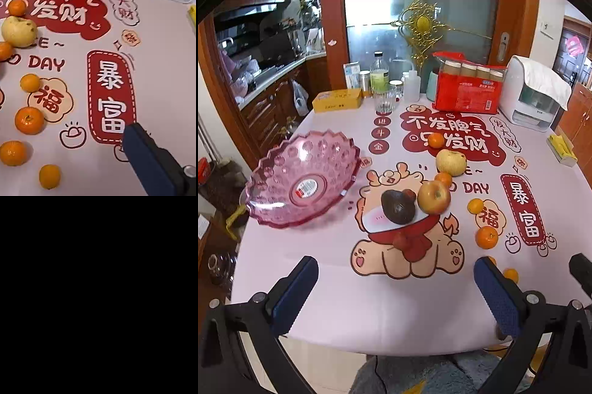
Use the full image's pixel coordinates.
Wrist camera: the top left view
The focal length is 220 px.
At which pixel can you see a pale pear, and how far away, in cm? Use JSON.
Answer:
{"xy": [19, 31], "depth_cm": 37.6}

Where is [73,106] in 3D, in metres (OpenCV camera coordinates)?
(-0.043, 0.014, 0.385)

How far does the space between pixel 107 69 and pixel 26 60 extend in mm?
165

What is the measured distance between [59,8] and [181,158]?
446 mm

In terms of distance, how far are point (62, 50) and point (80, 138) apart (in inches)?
7.50

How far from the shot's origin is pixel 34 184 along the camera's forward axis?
0.299 meters

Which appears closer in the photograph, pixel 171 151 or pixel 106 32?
pixel 171 151

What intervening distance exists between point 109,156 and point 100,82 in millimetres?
144

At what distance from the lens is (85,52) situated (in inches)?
18.13

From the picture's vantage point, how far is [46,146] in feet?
1.099

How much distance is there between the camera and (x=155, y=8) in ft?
2.105

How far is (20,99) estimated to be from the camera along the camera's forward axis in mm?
361

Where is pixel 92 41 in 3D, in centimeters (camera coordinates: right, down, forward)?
(-1.0, -12.5, 48.4)

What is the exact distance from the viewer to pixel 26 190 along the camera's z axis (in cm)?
29.0

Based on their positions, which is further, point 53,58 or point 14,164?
point 53,58

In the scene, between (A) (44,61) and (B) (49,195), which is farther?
(A) (44,61)

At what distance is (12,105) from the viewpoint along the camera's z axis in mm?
351

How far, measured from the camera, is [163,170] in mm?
89
